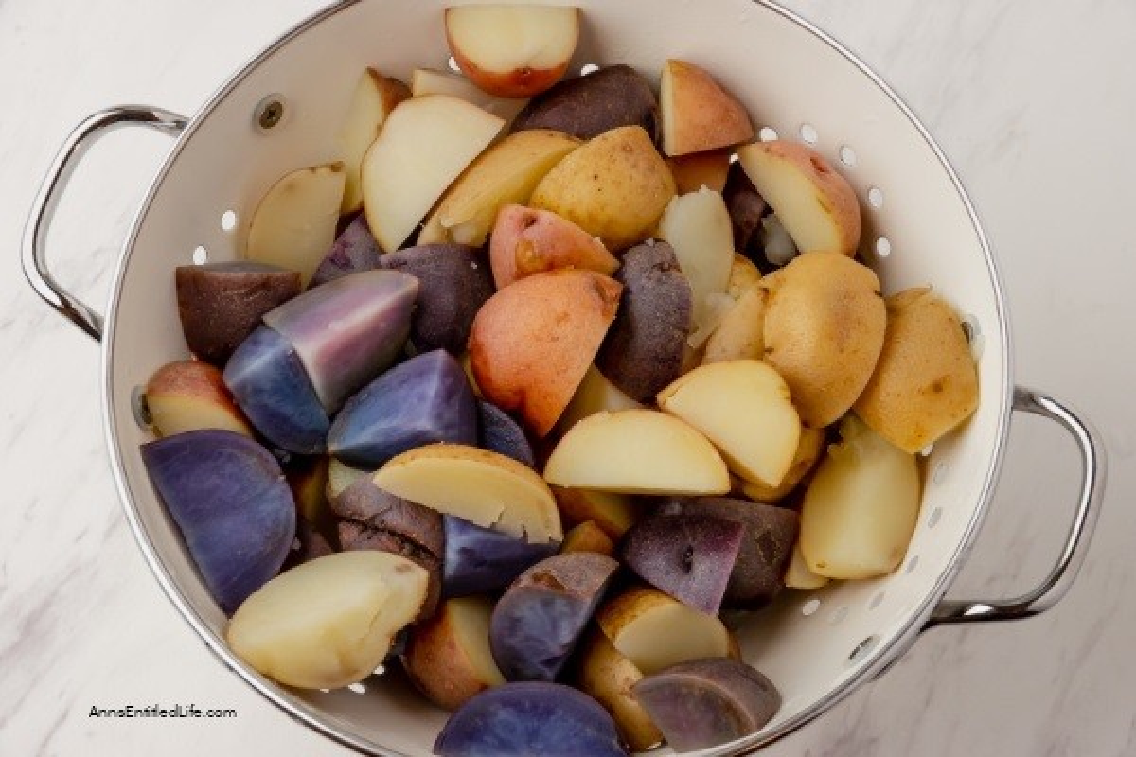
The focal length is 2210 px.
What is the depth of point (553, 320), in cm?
66.7
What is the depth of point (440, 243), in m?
0.705
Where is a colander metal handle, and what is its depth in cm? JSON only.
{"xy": [1076, 530], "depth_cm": 64.0}
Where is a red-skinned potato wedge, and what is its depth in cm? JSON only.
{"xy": [540, 341], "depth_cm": 67.0}
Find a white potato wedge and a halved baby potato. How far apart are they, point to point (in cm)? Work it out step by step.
White potato wedge: at (328, 617), depth ≈ 63.7 cm
Halved baby potato: at (637, 457), depth ≈ 66.5 cm
Offset in the image plane ≈ 10.0 cm
Depth offset = 66.5 − 63.7 = 2.8 cm
Straight-line distance = √(offset in the image plane² + depth offset²) = √(10.0² + 2.8²) = 10.4 cm
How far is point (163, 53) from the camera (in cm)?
81.0
